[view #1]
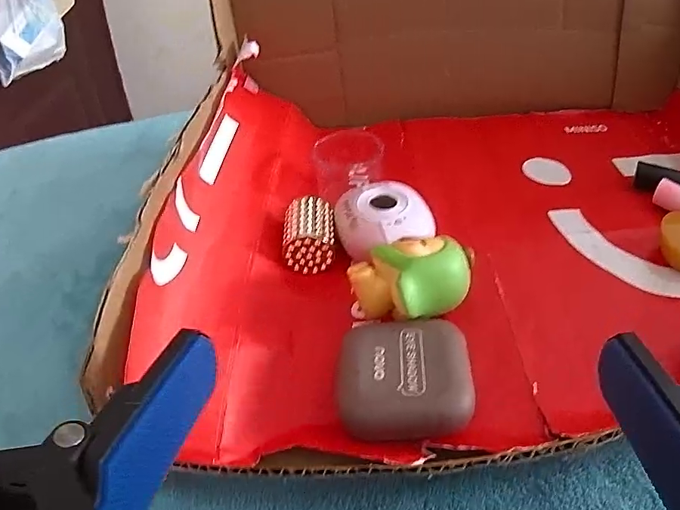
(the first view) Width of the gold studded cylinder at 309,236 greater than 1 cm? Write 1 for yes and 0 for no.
1
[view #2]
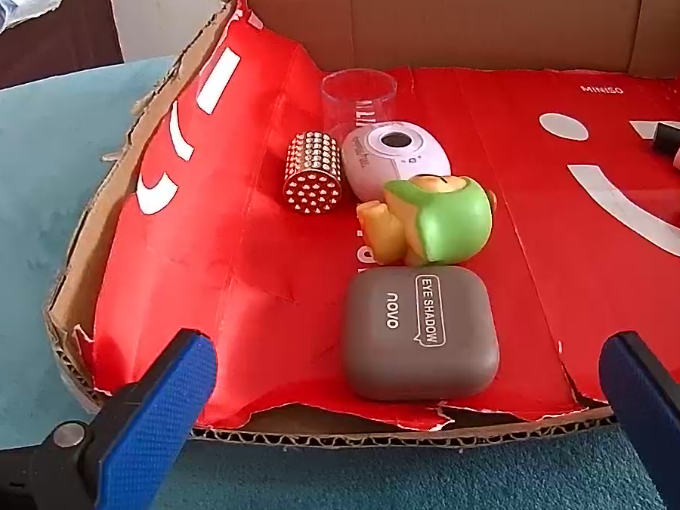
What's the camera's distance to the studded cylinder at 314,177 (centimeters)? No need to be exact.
19
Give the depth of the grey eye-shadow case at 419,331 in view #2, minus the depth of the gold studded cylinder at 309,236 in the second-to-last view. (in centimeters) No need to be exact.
-7
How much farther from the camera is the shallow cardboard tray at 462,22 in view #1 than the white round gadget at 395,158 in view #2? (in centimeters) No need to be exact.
11
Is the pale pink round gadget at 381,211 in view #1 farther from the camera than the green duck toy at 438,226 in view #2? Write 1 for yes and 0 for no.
1
